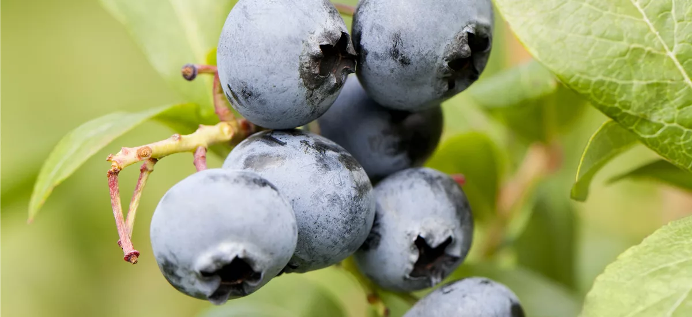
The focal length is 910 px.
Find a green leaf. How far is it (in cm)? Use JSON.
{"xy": [87, 148], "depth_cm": 10.5}
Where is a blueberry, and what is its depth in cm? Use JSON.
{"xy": [313, 192], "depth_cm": 9.0}
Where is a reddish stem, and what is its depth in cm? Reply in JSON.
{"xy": [120, 218], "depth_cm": 8.5}
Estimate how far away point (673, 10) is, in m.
0.089
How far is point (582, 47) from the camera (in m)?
0.090
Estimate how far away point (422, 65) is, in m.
0.096
